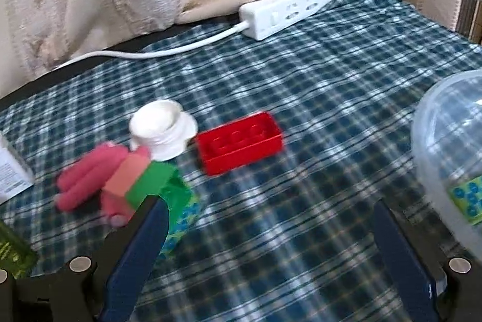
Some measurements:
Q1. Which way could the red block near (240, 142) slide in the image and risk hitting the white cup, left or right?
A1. Left.

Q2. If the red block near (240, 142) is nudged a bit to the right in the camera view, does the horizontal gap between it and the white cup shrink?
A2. No.

